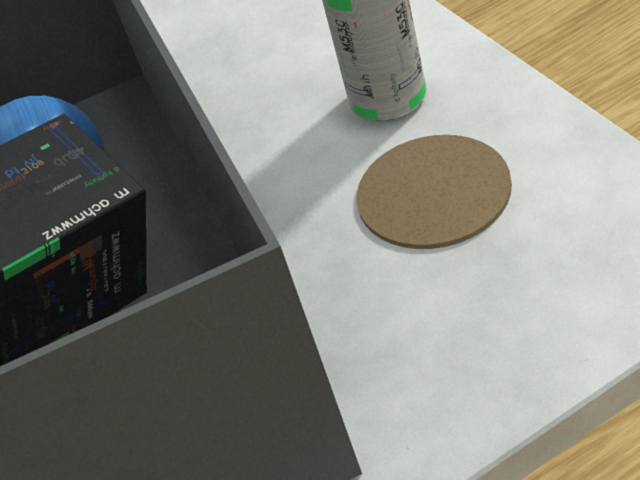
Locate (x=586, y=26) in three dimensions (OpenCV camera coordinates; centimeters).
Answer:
(44.8, -35.9, 190.4)

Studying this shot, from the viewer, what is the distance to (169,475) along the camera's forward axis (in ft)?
1.676

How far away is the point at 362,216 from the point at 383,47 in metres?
0.107

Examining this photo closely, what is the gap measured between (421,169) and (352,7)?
0.108 m

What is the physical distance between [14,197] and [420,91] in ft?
1.094

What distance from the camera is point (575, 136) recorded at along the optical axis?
2.299 feet

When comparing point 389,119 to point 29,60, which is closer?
point 389,119

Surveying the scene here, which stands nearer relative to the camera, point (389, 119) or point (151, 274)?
point (151, 274)

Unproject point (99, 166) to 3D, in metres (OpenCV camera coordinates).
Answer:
(-0.098, -0.033, 0.504)

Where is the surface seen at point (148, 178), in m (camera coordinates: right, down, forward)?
(-0.115, -0.041, 0.759)

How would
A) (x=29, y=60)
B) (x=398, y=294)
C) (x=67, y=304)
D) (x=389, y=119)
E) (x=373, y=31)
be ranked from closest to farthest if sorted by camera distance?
(x=67, y=304), (x=398, y=294), (x=373, y=31), (x=389, y=119), (x=29, y=60)

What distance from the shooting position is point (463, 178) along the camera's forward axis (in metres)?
0.691

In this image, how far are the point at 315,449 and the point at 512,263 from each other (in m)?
0.173

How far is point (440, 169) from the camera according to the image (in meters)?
0.701

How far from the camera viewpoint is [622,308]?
0.603 metres

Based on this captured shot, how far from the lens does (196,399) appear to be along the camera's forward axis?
0.486 meters

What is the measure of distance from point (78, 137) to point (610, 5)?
1578 mm

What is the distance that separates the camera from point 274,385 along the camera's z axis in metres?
0.500

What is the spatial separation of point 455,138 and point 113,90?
271mm

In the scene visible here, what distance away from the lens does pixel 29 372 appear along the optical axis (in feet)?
1.441

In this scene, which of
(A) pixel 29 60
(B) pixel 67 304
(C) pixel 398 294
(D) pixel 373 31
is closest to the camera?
(B) pixel 67 304

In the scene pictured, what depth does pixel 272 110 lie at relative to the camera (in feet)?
2.573

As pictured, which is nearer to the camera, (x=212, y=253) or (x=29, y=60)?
(x=212, y=253)
